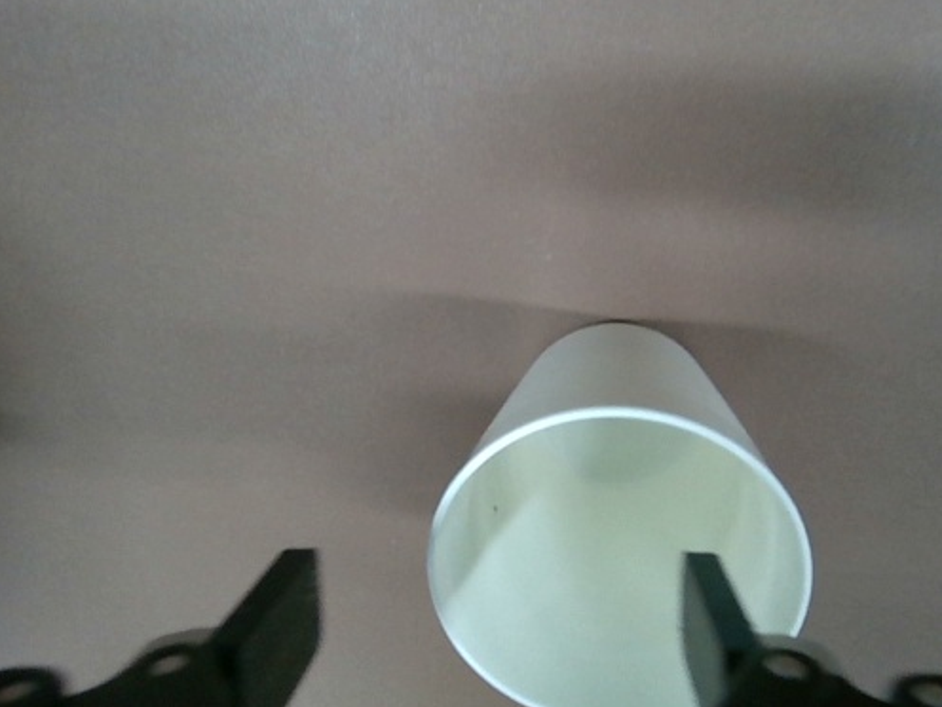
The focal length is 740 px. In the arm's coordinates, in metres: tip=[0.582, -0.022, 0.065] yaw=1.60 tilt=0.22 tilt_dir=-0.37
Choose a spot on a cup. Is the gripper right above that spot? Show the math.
Cup: pixel (618, 466)
Going straight down, the gripper lands at: (506, 569)
Offset right in the image ≈ 0.027 m
Offset up in the image ≈ -0.002 m
Image right, in the arm's axes = (cos(yaw), sin(yaw)) = (cos(1.60), sin(1.60)) = (-0.029, 1.000)
Image up, in the arm's axes = (-sin(yaw), cos(yaw)) = (-1.000, -0.029)
Move = offset right * image right + offset up * image up = 0.027 * (-0.029, 1.000) + (-0.002) * (-1.000, -0.029) = (0.001, 0.027) m
Target = tip + move = (0.582, -0.022) + (0.001, 0.027) = (0.583, 0.005) m
Distance to move = sqrt(0.001^2 + 0.027^2) = 0.027 m
Lined up (within 0.02 m)? 0.027 >= 0.02, so no
